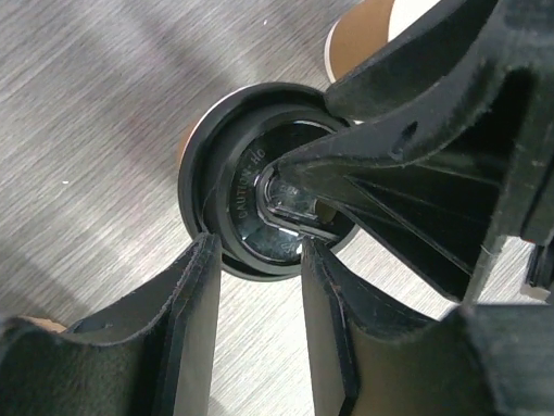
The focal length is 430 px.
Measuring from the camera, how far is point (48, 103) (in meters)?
0.229

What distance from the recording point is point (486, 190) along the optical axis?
0.106 meters

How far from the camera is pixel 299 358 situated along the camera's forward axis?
333 millimetres

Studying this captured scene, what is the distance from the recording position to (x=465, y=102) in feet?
0.211

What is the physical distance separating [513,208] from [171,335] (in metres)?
0.066

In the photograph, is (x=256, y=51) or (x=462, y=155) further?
(x=256, y=51)

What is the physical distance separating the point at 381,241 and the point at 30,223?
19.9cm

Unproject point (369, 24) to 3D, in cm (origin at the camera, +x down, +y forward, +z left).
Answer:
(-9.5, 21.7, -4.8)

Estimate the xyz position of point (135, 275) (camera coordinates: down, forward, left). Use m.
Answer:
(0.042, 0.270, 0.090)

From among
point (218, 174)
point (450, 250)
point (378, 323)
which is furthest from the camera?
point (218, 174)

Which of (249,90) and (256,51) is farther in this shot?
(256,51)

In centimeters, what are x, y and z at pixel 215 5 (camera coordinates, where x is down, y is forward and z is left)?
(-12.2, 25.0, 3.7)

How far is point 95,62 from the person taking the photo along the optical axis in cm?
23.3

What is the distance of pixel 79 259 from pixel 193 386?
0.621 ft

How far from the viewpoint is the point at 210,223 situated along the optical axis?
0.170m

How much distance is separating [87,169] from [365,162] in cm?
18.7

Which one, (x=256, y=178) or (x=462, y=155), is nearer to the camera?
(x=462, y=155)

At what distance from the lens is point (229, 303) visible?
29.9cm

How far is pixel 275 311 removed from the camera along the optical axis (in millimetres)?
315

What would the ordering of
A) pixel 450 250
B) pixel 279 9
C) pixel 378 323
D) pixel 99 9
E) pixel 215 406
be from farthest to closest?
pixel 215 406 → pixel 279 9 → pixel 99 9 → pixel 450 250 → pixel 378 323

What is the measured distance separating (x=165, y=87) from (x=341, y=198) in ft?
0.494

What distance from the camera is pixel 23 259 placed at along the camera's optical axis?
24.3cm
